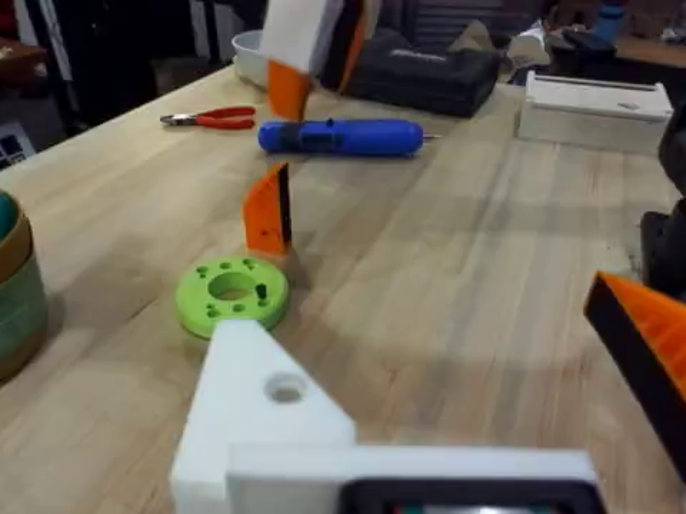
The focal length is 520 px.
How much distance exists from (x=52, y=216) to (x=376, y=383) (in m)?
0.390

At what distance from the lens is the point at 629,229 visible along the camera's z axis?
1.769ft

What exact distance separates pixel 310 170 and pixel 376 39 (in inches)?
15.11

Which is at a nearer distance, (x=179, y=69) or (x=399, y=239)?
(x=399, y=239)

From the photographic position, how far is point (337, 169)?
25.17 inches

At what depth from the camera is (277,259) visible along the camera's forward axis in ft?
1.592

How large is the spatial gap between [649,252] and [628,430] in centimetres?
21.3

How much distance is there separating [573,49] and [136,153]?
4.176 feet

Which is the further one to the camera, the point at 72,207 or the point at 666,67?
the point at 666,67

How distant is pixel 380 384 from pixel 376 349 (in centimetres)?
3.5

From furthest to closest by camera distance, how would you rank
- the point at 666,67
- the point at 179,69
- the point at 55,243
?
the point at 179,69 → the point at 666,67 → the point at 55,243

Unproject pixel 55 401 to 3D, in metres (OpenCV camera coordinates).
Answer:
(-0.193, 0.097, 0.352)

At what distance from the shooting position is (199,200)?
22.55 inches

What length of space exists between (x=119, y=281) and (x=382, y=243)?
0.242 metres

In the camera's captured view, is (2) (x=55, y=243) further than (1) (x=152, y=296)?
Yes

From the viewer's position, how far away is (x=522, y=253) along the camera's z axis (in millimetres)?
500

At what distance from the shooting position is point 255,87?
885mm

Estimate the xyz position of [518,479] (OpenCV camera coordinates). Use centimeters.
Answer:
(3.4, 4.4, 10.2)

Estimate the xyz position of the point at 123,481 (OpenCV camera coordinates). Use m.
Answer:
(-0.128, 0.132, 0.305)

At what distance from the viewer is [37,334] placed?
15.04 inches

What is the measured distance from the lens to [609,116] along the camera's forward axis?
679mm

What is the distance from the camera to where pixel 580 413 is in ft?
1.145

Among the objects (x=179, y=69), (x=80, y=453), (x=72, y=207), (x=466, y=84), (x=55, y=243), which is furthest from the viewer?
(x=179, y=69)
